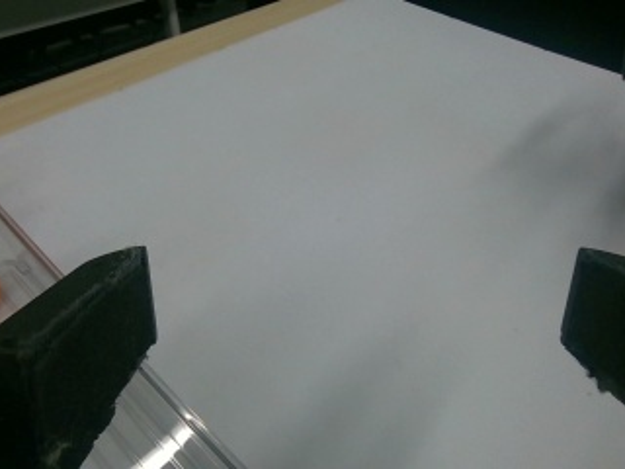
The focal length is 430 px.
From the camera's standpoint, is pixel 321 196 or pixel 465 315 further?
pixel 321 196

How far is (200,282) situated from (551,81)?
414 millimetres

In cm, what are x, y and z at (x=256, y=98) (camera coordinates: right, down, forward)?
(-5.0, -12.2, 38.2)

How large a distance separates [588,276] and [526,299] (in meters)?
0.193

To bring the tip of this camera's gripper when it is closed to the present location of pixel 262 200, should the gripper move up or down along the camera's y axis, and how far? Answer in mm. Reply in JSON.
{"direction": "up", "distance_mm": 31}

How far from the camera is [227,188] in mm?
301

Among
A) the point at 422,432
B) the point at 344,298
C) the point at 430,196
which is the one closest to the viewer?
the point at 422,432

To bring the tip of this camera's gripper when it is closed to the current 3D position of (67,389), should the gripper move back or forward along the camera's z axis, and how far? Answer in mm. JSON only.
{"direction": "back", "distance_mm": 53}

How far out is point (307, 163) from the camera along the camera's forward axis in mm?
326

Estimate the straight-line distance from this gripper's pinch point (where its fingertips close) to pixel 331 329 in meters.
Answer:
0.126

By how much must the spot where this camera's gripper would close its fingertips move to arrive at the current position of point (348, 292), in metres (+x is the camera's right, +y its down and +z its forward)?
(0.009, 0.026, 0.135)

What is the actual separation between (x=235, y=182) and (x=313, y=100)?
130 mm

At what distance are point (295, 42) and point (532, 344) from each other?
0.384 metres

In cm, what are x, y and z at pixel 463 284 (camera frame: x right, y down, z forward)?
(9.2, 3.0, 25.7)

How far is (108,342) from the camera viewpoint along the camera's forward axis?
0.070 metres

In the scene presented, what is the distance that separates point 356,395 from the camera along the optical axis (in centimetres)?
20.7

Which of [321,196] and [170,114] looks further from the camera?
[170,114]

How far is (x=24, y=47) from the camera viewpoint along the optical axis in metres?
1.703

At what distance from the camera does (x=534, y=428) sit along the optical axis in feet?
0.659

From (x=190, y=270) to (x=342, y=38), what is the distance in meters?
0.346

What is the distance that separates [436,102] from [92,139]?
29.8 cm

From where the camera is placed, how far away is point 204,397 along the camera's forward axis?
7.97 inches

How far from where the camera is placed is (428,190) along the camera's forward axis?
0.312 meters

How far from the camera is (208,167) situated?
315mm

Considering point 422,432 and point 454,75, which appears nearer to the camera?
point 422,432

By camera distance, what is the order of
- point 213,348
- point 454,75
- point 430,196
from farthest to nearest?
point 454,75 → point 430,196 → point 213,348

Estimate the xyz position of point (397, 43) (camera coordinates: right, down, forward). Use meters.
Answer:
(0.096, -0.214, 0.473)
